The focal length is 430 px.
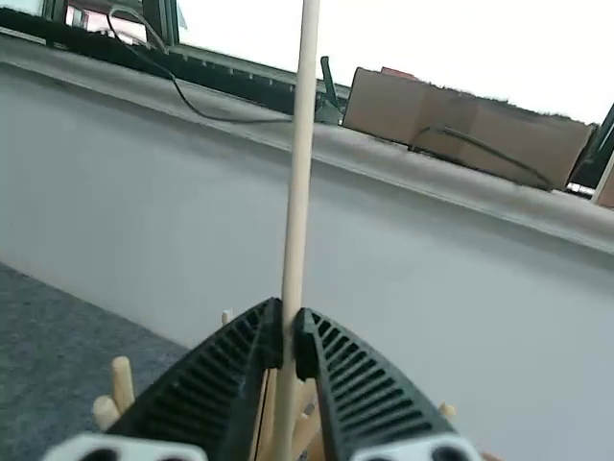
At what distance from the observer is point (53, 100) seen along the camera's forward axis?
0.466m

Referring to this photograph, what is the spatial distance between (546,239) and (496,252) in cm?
3.7

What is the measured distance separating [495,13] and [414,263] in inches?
18.65

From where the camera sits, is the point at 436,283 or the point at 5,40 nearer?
the point at 436,283

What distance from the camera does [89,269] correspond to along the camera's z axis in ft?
1.607

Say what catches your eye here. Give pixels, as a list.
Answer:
- chopstick [298,173]

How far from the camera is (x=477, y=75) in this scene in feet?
2.200

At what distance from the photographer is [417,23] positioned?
0.679 m

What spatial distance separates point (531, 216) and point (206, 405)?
297mm

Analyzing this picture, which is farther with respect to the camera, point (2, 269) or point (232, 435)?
point (2, 269)

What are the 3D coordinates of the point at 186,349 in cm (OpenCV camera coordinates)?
(-14.1, 12.7, 46.5)

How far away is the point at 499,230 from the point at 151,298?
0.356 m

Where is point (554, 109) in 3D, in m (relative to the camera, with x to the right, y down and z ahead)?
(0.354, -0.181, 0.649)

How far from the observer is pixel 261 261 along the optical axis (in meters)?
0.422

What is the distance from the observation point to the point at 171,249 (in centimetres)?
45.2

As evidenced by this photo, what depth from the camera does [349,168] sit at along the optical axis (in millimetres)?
358

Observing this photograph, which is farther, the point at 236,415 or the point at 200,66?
the point at 200,66

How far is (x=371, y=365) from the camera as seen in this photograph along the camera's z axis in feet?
0.332
